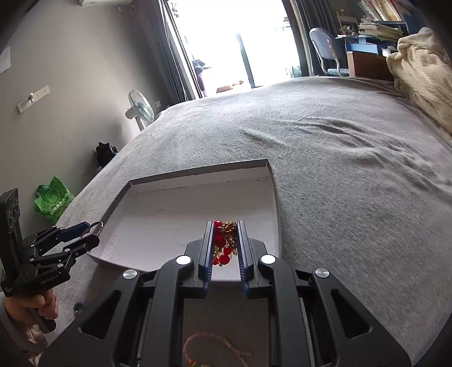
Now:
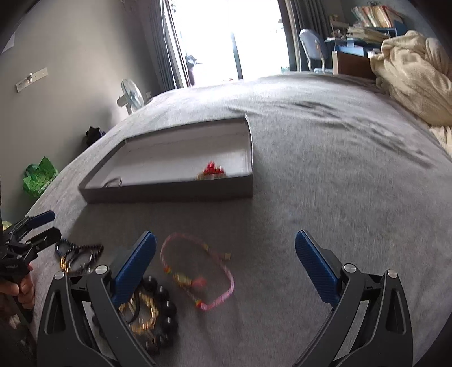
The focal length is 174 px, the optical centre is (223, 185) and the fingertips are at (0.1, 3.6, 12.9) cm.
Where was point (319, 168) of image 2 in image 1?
[354, 240]
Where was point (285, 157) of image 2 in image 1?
[317, 224]
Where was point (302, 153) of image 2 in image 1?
[335, 216]
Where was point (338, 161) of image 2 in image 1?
[374, 225]
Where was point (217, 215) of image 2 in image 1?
[239, 308]
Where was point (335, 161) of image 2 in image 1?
[371, 224]
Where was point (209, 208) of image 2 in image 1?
[230, 298]
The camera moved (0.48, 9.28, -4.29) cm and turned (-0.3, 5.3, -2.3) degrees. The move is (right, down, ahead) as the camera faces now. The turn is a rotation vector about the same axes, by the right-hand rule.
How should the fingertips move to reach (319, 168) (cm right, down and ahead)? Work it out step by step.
Match in image 1: (354, 240)
Lens distortion: too large to triangulate
Depth ~ 21.3 cm
Right of the camera ~ 13.2 cm
Down from the camera ~ -2.3 cm
Offset = (right, down, depth) - fingertips = (13.2, -2.3, 21.3) - (0.1, 3.6, 12.9) = (13.1, -5.9, 8.4) cm
Is that point where the fingertips would close? no
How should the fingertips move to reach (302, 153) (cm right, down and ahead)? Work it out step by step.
Match in image 1: (335, 216)
Lens distortion: too large to triangulate
Depth ~ 24.5 cm
Right of the camera ~ 12.0 cm
Down from the camera ~ -4.9 cm
Offset = (right, down, depth) - fingertips = (12.0, -4.9, 24.5) - (0.1, 3.6, 12.9) = (11.9, -8.5, 11.6) cm
Is that point where the fingertips would close? no
